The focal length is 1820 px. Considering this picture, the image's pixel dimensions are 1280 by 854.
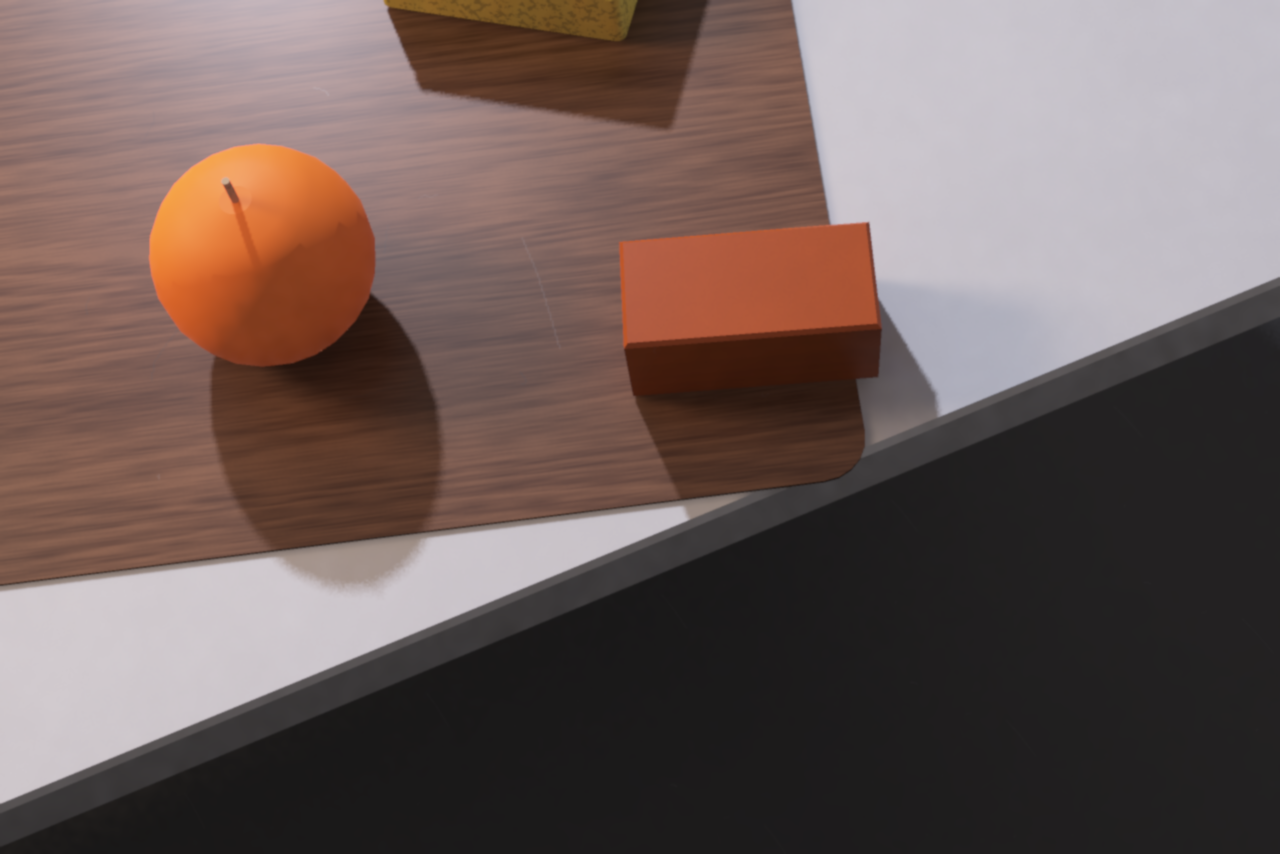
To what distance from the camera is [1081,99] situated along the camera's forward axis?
23.82 inches

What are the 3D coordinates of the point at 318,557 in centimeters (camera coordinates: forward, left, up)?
(55.5, 9.8, -4.0)

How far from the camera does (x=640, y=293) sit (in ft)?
1.79

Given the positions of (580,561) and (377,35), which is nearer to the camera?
(580,561)

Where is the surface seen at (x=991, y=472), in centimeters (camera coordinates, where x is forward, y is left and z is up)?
(140.9, -27.2, -3.5)

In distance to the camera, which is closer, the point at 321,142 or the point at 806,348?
the point at 806,348

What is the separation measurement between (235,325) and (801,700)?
86.8 centimetres

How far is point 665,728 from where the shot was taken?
1.34 meters

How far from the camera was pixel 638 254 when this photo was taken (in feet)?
1.81

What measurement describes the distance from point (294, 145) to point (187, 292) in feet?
0.33

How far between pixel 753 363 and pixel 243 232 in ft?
0.51

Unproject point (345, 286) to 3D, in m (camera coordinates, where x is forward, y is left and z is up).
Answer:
(0.549, 0.089, 0.042)

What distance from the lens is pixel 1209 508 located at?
4.530 feet

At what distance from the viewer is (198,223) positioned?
53.7 cm

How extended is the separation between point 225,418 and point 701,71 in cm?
19.8

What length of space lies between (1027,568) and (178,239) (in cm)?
95.1

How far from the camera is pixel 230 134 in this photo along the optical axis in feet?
2.06

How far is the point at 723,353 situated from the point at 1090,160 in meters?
0.15

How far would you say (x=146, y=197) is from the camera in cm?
61.8

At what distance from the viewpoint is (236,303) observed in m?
0.54

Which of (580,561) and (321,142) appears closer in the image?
(580,561)
